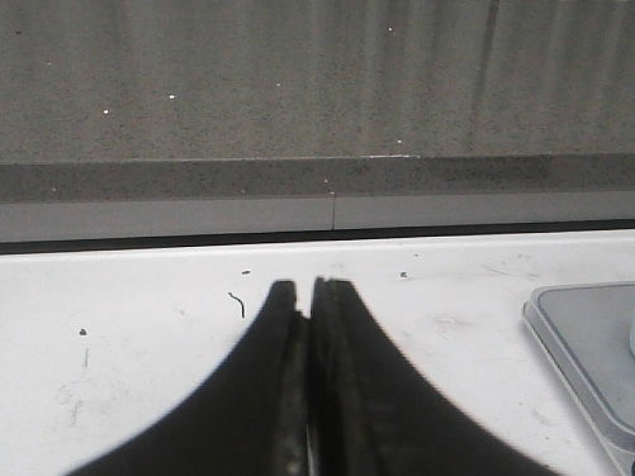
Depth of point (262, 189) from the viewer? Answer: Close to 58.4 cm.
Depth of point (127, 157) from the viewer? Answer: Close to 55.7 cm.
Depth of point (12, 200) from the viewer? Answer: Close to 56.1 cm.
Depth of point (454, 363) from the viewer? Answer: Close to 49.5 cm.
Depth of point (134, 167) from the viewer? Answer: Close to 55.6 cm.
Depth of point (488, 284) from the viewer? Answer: Close to 57.8 cm.
